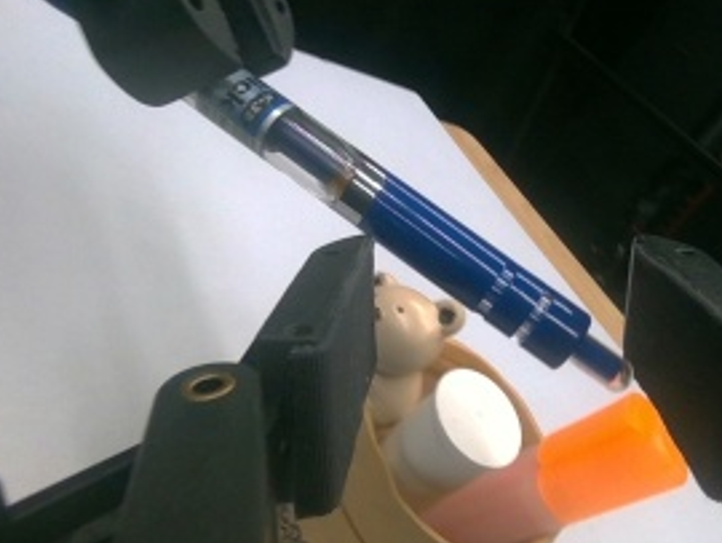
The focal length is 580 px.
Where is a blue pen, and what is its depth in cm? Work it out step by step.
Position in the image: (365, 193)
Endpoints: (214, 84), (626, 381)
Span in the image = sqrt((626 - 214)^2 + (381 - 84)^2) = 508 px
Real span: about 9.1 cm
Distance = focal length * real span / span in the image = 580 * 9.1 / 508 = 10.4 cm
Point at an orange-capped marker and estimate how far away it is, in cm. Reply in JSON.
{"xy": [608, 461], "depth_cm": 14.2}
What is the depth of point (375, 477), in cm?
14.4
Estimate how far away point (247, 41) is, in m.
0.111
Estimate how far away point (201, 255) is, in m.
0.278
